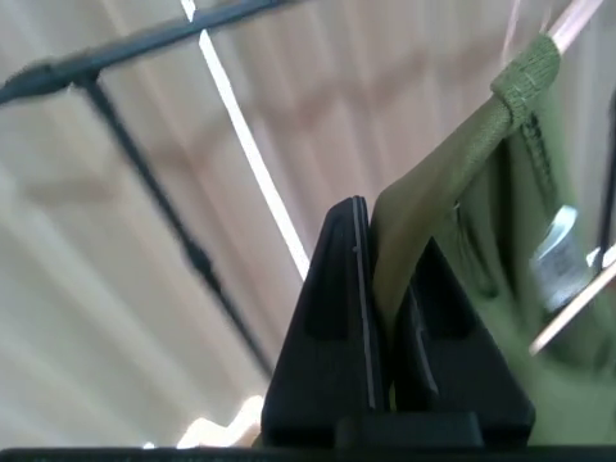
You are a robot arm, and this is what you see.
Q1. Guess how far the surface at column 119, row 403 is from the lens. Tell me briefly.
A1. 106.0 centimeters from the camera.

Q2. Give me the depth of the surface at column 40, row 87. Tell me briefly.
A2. The depth is 40.7 centimeters.

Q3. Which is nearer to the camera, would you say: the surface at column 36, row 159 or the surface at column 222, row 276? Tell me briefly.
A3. the surface at column 36, row 159

